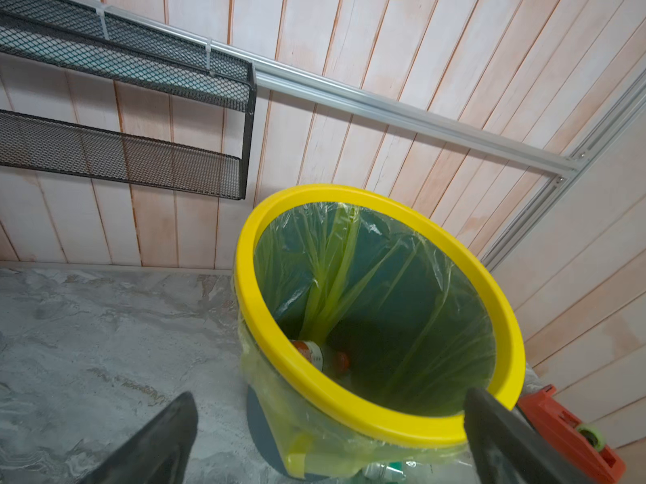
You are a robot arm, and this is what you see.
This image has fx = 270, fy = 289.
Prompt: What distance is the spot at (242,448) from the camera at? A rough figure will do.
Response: 38 centimetres

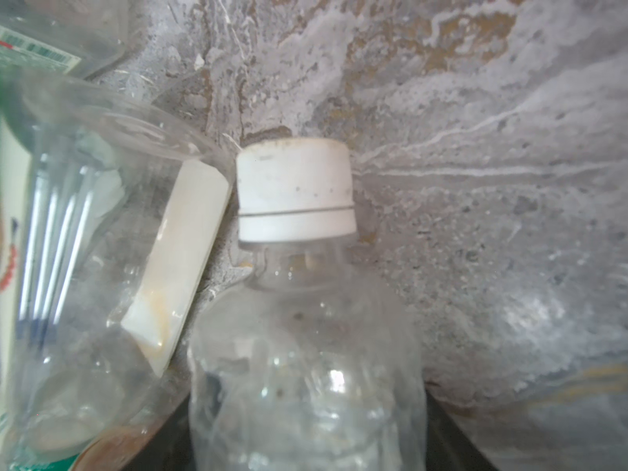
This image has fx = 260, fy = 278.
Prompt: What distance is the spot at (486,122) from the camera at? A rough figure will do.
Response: 8 centimetres

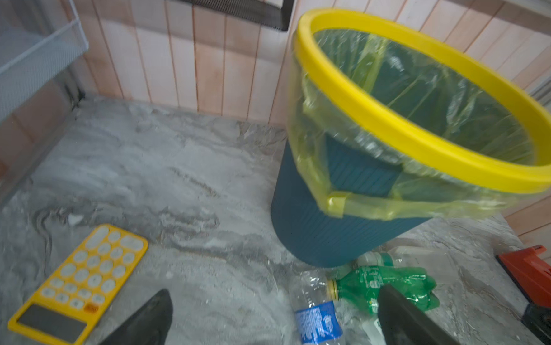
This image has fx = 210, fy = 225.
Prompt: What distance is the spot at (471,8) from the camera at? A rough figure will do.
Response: 45 centimetres

